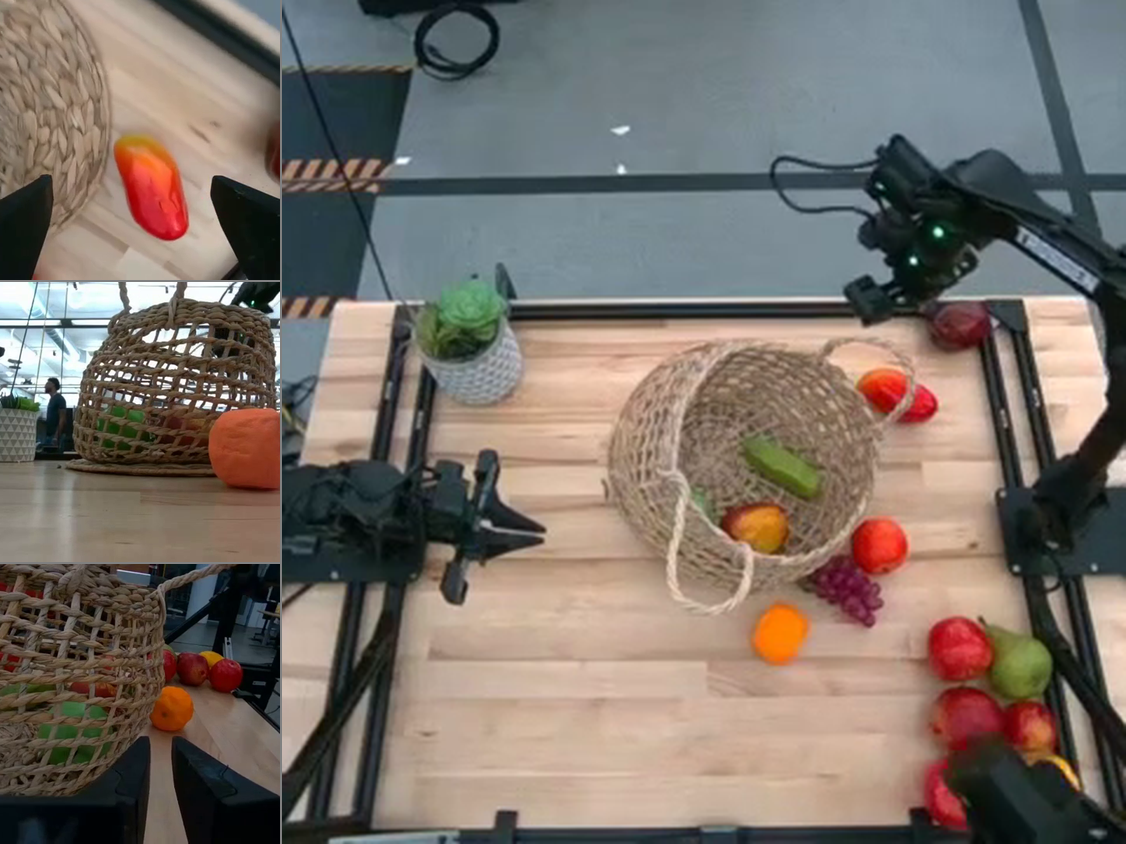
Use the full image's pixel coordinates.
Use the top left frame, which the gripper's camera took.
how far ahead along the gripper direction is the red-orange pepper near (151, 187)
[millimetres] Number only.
118
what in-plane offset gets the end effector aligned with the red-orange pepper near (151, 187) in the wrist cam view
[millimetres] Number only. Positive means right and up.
(27, -72)
